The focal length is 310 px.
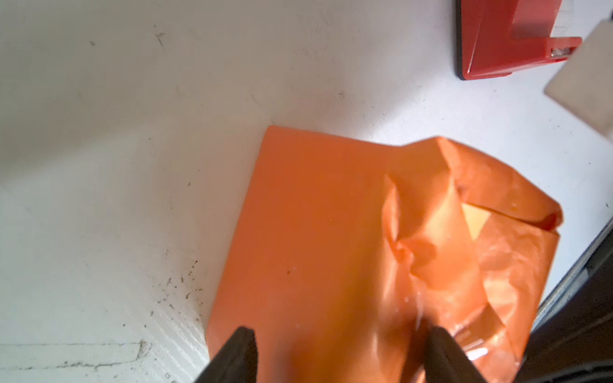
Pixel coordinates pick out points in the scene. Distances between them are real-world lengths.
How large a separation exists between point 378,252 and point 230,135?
0.422ft

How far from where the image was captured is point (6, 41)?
14.4 cm

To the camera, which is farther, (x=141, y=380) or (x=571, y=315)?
(x=141, y=380)

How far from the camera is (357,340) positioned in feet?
0.270

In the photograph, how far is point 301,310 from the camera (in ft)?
0.337

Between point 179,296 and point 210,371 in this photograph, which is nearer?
point 210,371

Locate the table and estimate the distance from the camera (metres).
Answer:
(43,13), 0.146 metres

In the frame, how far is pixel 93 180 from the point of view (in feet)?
0.544

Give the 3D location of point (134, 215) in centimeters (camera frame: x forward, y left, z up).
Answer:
(17.6, 8.9, -1.1)

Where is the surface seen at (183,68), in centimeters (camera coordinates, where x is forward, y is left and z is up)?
(16.9, 6.4, 6.2)

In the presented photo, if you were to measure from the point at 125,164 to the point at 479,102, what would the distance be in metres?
0.263

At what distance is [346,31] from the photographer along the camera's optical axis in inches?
7.71

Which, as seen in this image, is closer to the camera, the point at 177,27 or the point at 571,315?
the point at 571,315

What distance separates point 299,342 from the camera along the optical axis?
0.322 feet

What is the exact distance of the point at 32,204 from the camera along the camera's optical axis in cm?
16.0

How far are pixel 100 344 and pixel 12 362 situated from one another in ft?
0.112

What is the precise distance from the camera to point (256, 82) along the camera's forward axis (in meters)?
0.183

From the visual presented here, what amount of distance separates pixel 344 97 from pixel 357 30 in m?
0.043
